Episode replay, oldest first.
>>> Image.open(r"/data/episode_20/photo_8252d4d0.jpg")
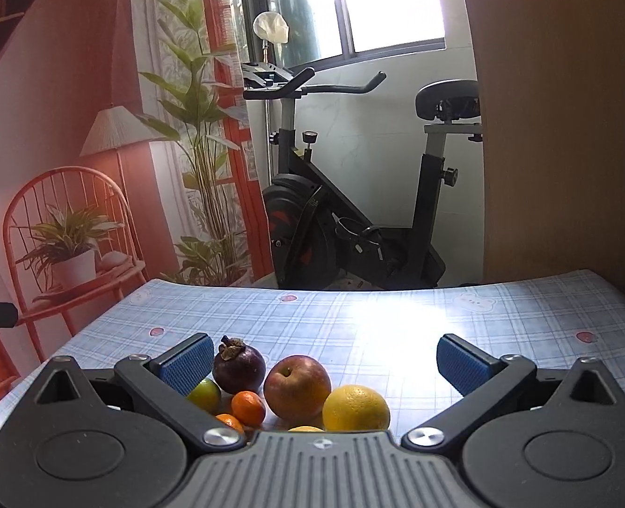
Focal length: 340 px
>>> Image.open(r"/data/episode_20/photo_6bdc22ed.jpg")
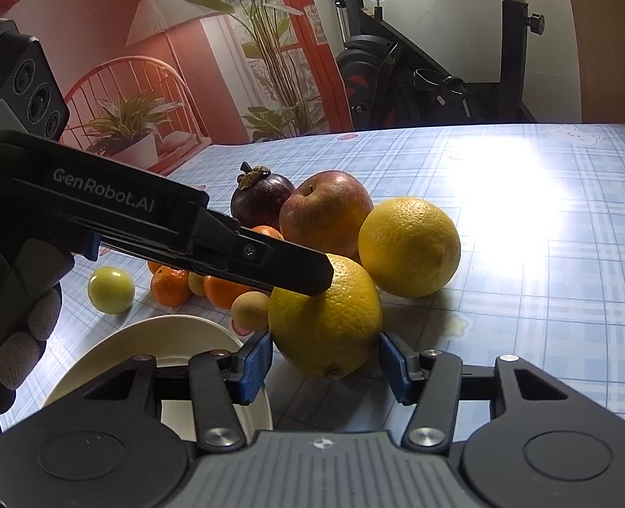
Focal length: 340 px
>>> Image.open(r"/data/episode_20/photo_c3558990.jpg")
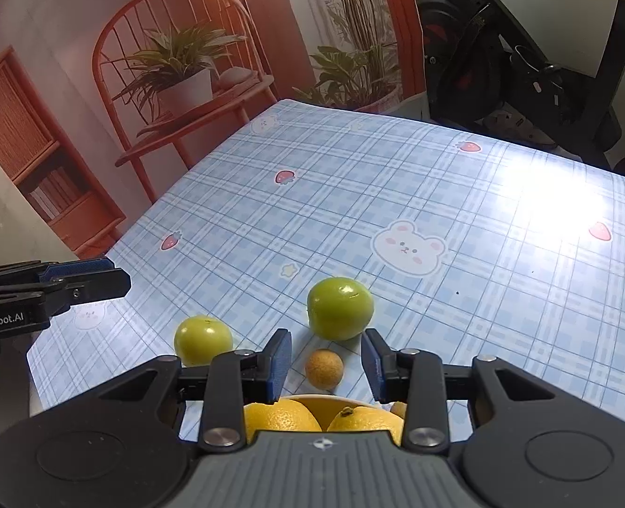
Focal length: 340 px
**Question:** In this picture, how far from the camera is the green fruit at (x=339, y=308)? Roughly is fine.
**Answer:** About 236 millimetres.

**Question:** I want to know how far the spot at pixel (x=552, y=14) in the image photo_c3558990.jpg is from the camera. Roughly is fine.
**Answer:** About 745 millimetres.

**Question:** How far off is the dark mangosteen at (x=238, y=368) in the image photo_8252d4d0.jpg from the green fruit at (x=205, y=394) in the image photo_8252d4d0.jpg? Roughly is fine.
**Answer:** About 47 millimetres.

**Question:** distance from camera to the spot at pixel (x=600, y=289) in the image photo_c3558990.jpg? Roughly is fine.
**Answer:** About 213 millimetres.

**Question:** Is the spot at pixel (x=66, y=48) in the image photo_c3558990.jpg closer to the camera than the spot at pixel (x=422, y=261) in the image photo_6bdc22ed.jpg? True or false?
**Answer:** False.

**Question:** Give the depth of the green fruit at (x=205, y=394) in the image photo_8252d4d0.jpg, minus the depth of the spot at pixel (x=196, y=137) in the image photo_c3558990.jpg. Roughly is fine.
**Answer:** -531 millimetres.

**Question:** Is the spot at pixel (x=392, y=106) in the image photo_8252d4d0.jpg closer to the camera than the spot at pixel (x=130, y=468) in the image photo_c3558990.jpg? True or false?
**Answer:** False.

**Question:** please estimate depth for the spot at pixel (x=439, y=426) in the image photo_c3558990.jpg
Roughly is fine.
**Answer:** About 59 millimetres.

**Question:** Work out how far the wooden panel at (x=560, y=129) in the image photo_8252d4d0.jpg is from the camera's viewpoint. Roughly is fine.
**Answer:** About 430 millimetres.

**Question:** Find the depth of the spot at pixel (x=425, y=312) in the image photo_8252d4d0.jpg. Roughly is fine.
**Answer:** About 470 millimetres.

